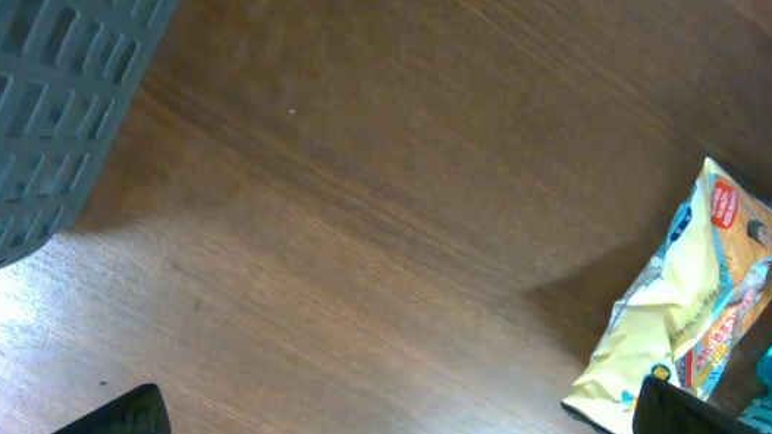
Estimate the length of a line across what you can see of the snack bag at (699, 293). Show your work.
True span ≈ 18.1 cm
Edge pixels: (595, 427), (768, 207)
Span in pixels = √((768 - 595)² + (427 - 207)²) = 280 px
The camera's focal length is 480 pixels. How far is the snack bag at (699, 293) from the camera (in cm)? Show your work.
Distance from the camera = focal length × true span / span in pixels = 480 × 18.1 / 280 = 31.0 cm
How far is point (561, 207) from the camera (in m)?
0.350
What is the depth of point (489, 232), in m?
0.350
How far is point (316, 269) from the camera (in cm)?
34.8
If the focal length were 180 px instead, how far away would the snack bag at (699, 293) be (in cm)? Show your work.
Distance from the camera = focal length × true span / span in pixels = 180 × 18.1 / 280 = 11.6 cm
